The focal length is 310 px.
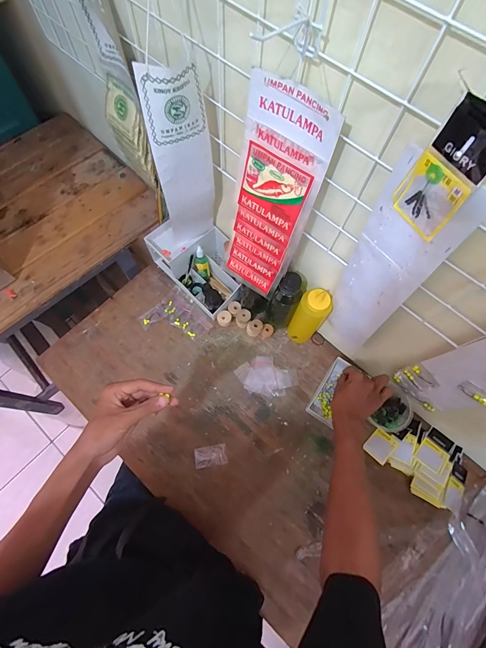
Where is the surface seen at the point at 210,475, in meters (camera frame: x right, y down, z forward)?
(-0.067, 0.310, 0.642)

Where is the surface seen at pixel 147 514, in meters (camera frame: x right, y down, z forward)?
(-0.159, 0.319, 0.526)

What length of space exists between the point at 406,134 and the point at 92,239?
663 millimetres

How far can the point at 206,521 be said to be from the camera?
24.21 inches

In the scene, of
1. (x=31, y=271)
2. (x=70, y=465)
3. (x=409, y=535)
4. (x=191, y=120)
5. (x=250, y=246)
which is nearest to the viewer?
(x=70, y=465)

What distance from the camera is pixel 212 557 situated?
49.3cm

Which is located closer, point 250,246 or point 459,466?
point 250,246

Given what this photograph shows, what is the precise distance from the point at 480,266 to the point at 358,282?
0.534 feet

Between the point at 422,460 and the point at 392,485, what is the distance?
0.080 meters

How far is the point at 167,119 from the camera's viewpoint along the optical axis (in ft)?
1.392

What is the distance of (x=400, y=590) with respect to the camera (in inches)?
22.66

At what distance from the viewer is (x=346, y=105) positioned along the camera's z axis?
333 mm

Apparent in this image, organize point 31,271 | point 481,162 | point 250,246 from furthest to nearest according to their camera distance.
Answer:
1. point 31,271
2. point 250,246
3. point 481,162

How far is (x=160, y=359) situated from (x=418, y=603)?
0.674m

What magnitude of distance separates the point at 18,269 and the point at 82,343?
0.208 m

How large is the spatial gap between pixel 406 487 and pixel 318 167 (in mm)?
622

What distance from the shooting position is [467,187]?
24.0cm

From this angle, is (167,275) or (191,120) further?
(167,275)

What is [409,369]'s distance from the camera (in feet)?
1.852

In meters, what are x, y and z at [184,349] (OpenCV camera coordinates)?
(-0.136, 0.059, 0.732)

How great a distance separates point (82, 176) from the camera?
0.786 m

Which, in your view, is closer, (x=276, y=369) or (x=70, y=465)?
(x=70, y=465)

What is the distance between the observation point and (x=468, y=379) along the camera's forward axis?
1.529 feet
